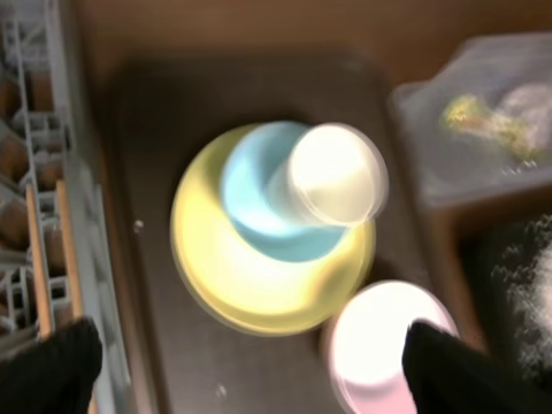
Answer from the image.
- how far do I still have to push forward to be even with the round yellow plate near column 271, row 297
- That'd be 19.7 centimeters.
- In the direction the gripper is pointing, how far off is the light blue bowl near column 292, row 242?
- 22.1 centimeters in the pointing direction.
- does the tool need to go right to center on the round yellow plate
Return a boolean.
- true
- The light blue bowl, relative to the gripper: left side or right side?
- Right, that's it.
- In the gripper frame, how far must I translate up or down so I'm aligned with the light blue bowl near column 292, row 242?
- It's 10.5 centimeters down in the gripper's frame.
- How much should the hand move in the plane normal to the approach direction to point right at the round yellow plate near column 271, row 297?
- It's 2.2 centimeters right and 14.9 centimeters down.
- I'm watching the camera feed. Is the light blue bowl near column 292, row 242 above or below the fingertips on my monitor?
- The light blue bowl near column 292, row 242 appears above the fingertips in the picture.
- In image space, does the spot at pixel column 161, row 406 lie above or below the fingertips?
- The spot at pixel column 161, row 406 appears below the fingertips in the image.
